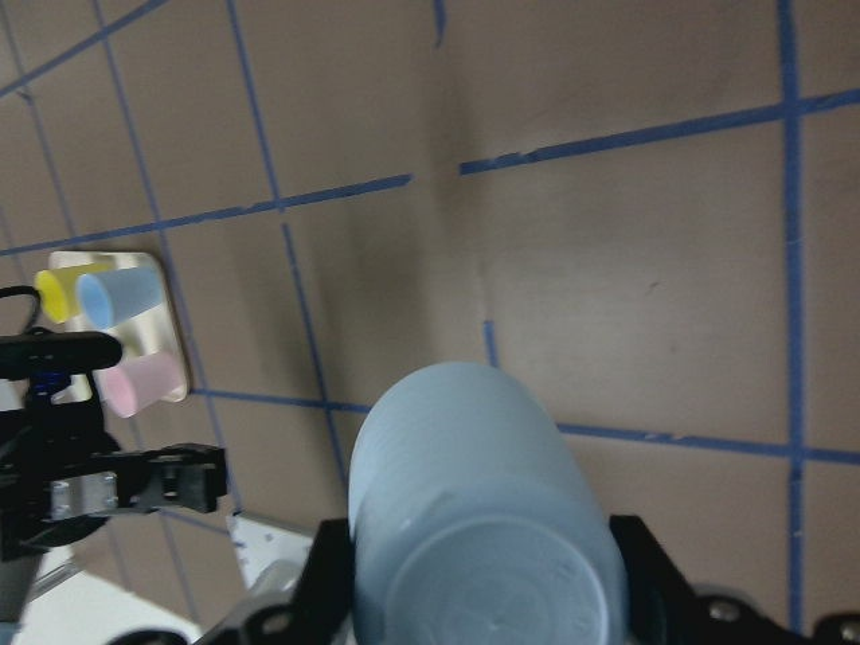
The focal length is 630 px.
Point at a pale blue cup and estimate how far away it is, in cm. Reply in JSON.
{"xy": [112, 296], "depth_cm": 79.8}
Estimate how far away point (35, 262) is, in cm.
107.2
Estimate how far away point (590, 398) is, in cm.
54.2
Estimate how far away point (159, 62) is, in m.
0.722
